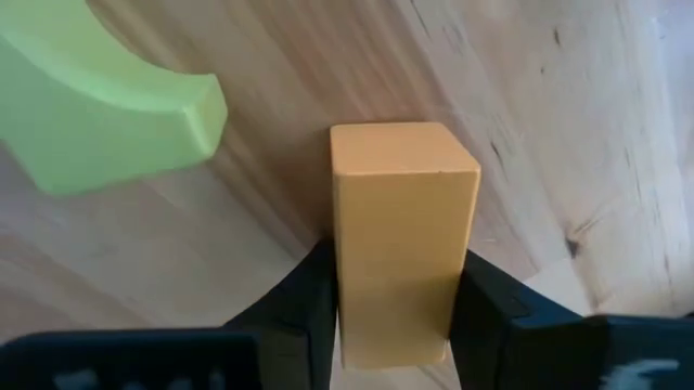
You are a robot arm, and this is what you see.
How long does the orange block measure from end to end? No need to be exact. 66 millimetres
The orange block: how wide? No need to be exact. 29 millimetres
